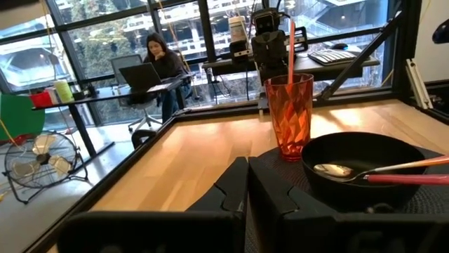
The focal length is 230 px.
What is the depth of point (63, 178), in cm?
222.9
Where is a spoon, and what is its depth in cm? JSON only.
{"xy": [337, 172], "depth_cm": 34.6}
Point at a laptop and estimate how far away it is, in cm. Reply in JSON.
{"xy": [141, 76], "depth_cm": 223.1}
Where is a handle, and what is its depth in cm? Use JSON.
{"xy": [403, 179], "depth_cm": 24.8}
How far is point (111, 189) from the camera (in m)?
0.462
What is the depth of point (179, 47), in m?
3.335
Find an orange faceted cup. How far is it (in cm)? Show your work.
Location: (290, 97)
Endpoints: (271, 117), (311, 117)
Apparent size = 311 - 271 = 40 px
Physical size ≈ 7.1 cm
Distance from the camera = focal length * physical size / apparent size = 230 * 7.1 / 40 = 40.8 cm
